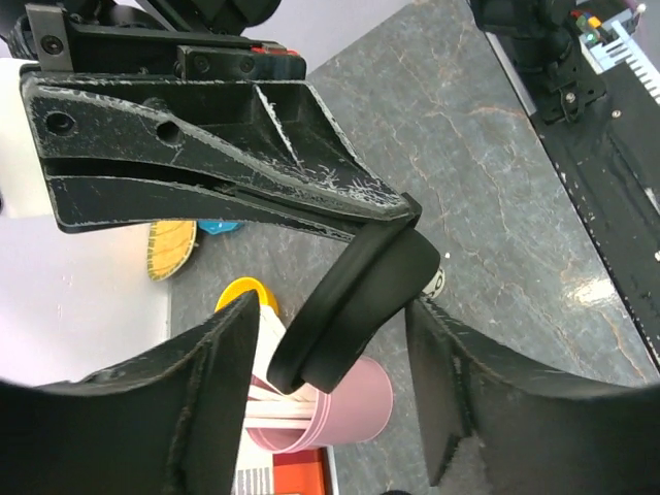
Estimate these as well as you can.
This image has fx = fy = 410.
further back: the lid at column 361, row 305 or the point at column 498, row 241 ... the point at column 498, row 241
